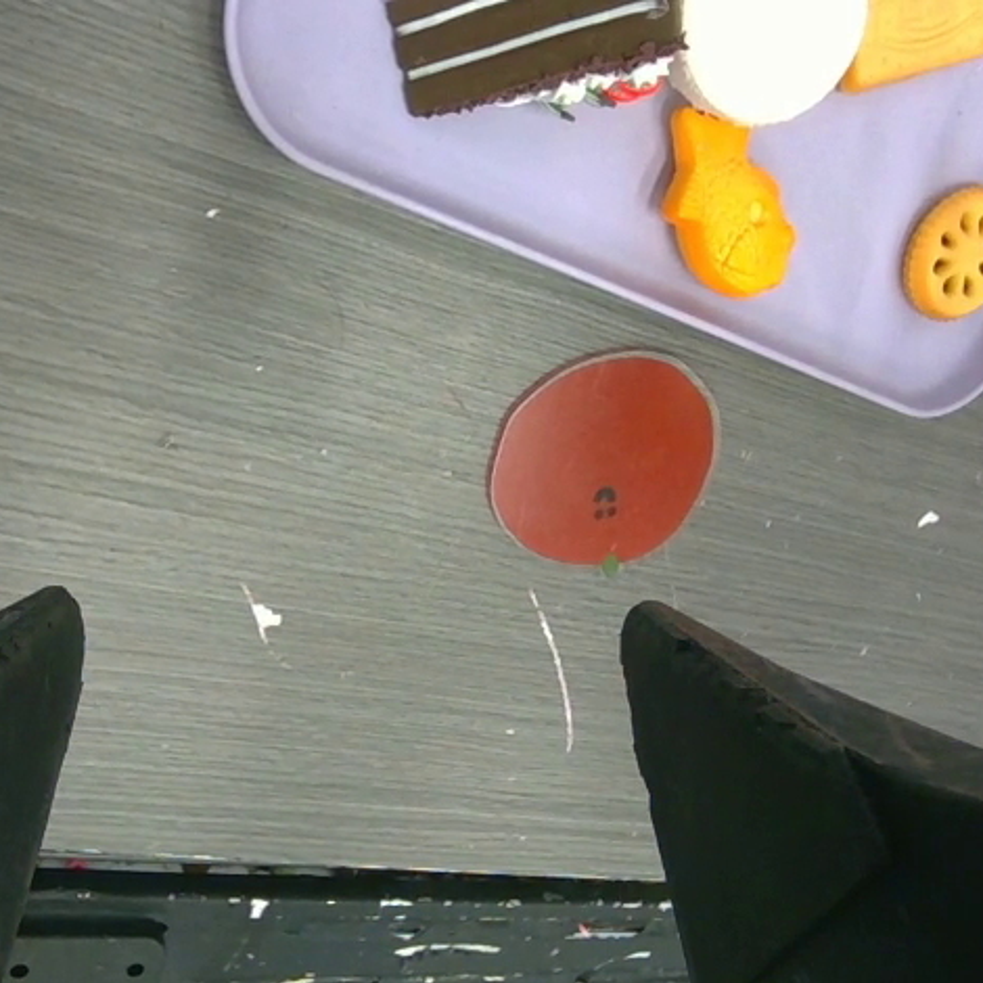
Q: Taking error as where the robot ended minus where it should be, in image x increasing rightward: if it should be at the orange biscuit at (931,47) but ended at the orange fish-shaped cookie, is the error negative or positive?
A: Negative
Q: Consider two statements: the orange biscuit is to the right of the orange fish-shaped cookie, and the orange biscuit is to the left of the orange fish-shaped cookie. Which statement fails, the second claim or the first claim?
A: The second claim
Q: Which side of the photo, top or bottom, should a crop start from so that the orange fish-shaped cookie disappears before the orange biscuit?
A: Bottom
